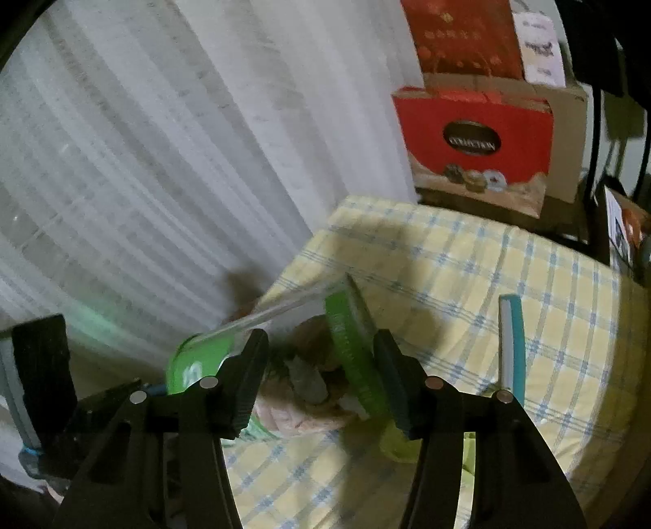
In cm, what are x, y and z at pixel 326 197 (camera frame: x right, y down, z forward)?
(1.1, -10.0, 33.7)

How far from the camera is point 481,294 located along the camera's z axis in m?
0.188

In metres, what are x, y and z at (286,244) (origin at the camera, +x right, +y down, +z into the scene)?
(-0.054, -0.043, 0.411)

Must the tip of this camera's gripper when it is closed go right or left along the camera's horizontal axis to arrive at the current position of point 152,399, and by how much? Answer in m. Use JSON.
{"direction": "left", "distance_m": 0.059}

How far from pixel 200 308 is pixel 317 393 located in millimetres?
426

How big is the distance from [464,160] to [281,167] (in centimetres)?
37.2

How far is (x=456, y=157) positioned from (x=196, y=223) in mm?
500

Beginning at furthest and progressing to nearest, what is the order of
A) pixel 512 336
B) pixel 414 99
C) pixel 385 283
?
pixel 414 99
pixel 385 283
pixel 512 336

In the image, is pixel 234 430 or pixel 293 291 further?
pixel 293 291

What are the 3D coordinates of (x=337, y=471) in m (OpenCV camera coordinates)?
(0.014, 0.157, 0.149)

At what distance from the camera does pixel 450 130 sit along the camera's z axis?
37.2cm

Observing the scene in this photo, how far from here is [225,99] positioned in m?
0.223

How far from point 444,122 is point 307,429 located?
50.3 centimetres

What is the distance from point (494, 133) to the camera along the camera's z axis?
1.026 ft

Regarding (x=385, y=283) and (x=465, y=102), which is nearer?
(x=385, y=283)

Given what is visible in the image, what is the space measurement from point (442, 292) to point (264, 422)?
179 millimetres

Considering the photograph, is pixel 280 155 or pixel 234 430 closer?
pixel 234 430

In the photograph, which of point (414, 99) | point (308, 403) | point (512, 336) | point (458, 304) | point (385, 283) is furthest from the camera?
point (414, 99)

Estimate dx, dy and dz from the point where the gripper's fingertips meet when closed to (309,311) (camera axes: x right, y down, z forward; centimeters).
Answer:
(-0.6, -1.5, 0.2)

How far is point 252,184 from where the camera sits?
318 mm

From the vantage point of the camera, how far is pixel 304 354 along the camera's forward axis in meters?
0.118

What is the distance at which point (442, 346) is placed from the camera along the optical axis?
7.10 inches

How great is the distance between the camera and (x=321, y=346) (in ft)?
0.381

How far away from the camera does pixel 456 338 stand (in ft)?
0.586

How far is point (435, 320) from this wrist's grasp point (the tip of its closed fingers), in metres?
0.120

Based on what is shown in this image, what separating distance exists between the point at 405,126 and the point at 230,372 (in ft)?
1.723

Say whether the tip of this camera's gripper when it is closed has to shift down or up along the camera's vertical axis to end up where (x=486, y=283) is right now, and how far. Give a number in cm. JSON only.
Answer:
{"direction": "up", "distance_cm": 2.4}
